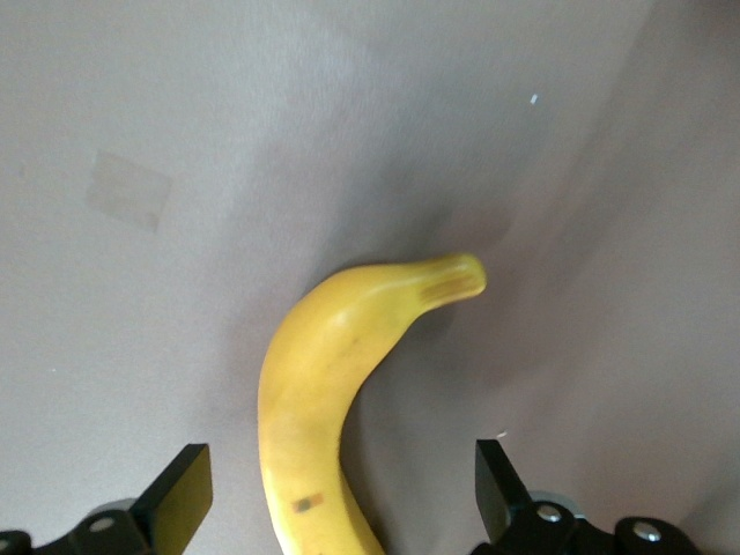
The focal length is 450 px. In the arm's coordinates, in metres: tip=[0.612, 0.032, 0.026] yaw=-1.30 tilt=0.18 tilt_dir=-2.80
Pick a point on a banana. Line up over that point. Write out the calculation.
Banana: at (330, 394)
Where the gripper would land: (346, 443)
Offset right in the image ≈ -0.005 m
Offset up in the image ≈ 0.023 m
Image right, in the arm's axes = (cos(yaw), sin(yaw)) = (cos(-1.30), sin(-1.30)) = (0.267, -0.964)
Image up, in the arm's axes = (-sin(yaw), cos(yaw)) = (0.964, 0.267)
Move = offset right × image right + offset up × image up = -0.005 × (0.267, -0.964) + 0.023 × (0.964, 0.267) = (0.021, 0.011) m
Goal = tip + move = (0.612, 0.032) + (0.021, 0.011) = (0.633, 0.043) m
Distance to move = √(0.021² + 0.011²) = 0.024 m
Lined up to begin with (within 0.02 m)? 0.024 ≥ 0.02, so no
